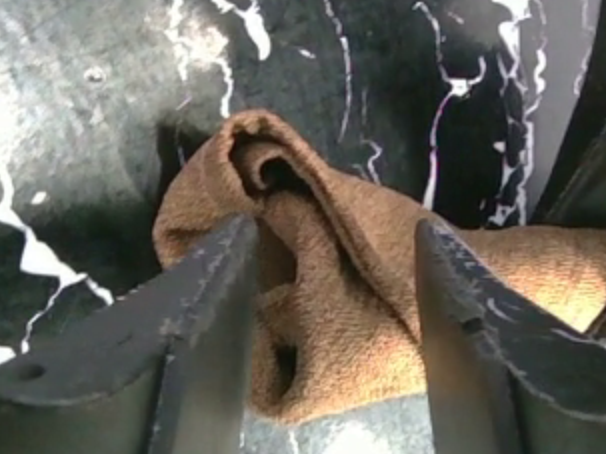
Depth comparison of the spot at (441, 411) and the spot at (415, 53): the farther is the spot at (415, 53).
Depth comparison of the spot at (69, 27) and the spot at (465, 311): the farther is the spot at (69, 27).
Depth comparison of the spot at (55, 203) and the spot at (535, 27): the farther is the spot at (535, 27).
